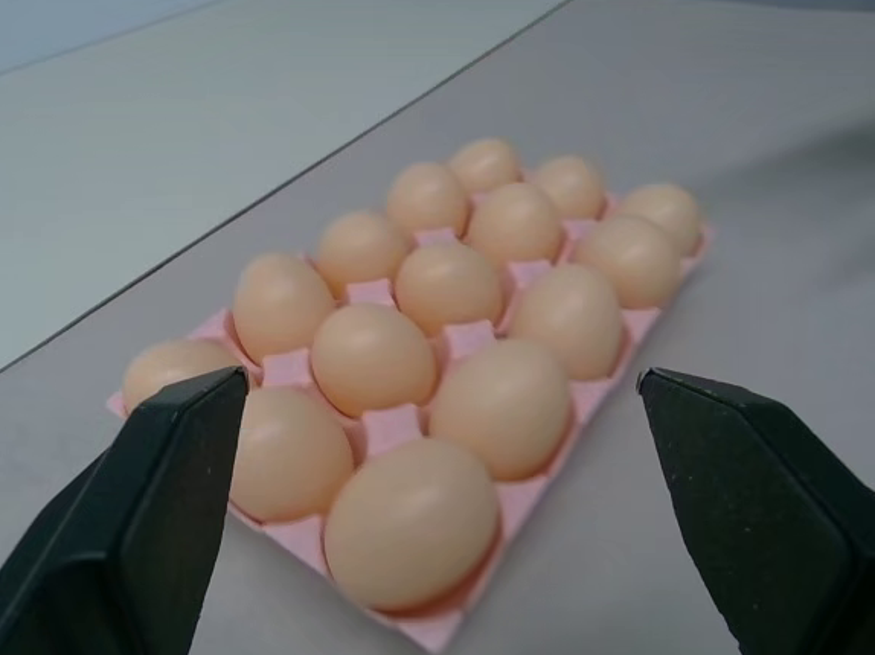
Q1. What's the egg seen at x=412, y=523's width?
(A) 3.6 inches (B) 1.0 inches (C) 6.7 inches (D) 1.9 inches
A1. D

